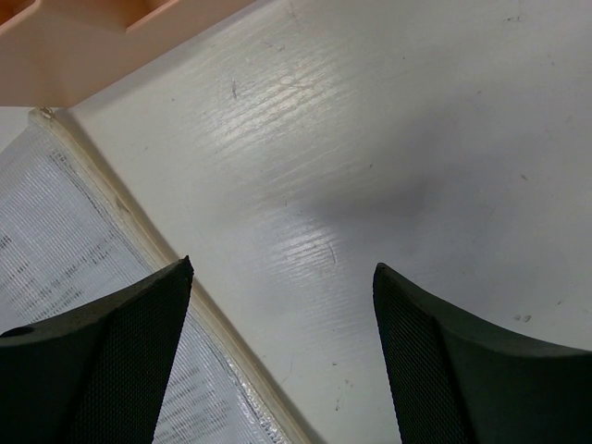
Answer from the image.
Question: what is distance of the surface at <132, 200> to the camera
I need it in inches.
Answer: Roughly 9.2 in

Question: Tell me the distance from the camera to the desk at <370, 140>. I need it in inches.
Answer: Roughly 7.8 in

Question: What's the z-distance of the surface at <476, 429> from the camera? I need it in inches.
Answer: Roughly 2.6 in

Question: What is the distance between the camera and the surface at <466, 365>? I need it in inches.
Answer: Roughly 2.6 in

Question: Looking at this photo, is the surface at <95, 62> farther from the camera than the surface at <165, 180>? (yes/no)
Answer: No

